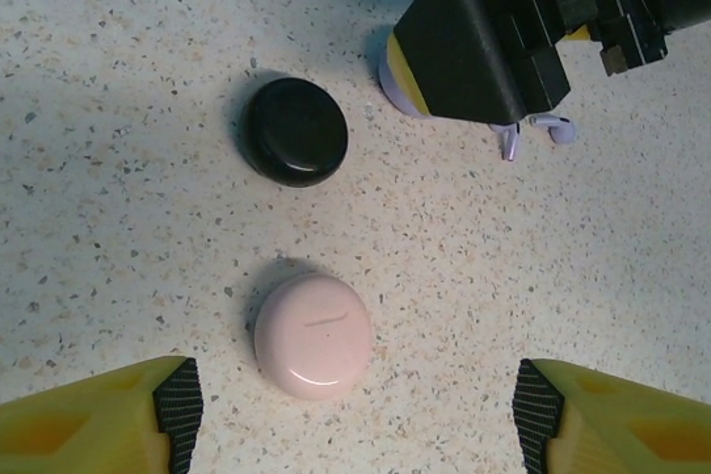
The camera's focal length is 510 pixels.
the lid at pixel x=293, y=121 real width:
4.7 centimeters.
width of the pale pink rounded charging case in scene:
4.8 centimeters.
